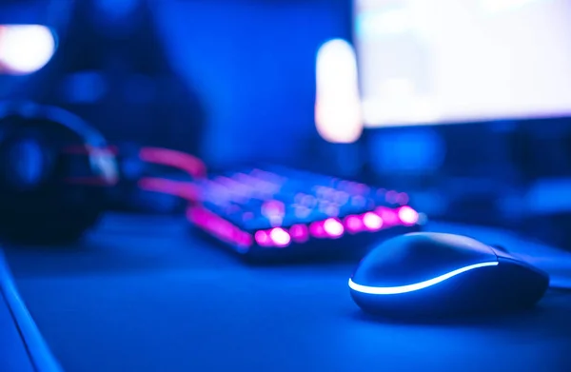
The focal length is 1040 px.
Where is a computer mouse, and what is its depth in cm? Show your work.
Position in the image: (443, 278)
Endpoints: (353, 276), (547, 280)
Apparent size = sqrt((547 - 353)^2 + (280 - 276)^2) = 194 px
True size ≈ 11.5 cm
Distance from the camera = focal length * true size / apparent size = 1040 * 11.5 / 194 = 61.6 cm
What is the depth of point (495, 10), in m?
0.880
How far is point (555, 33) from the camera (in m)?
0.803
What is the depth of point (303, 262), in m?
0.778
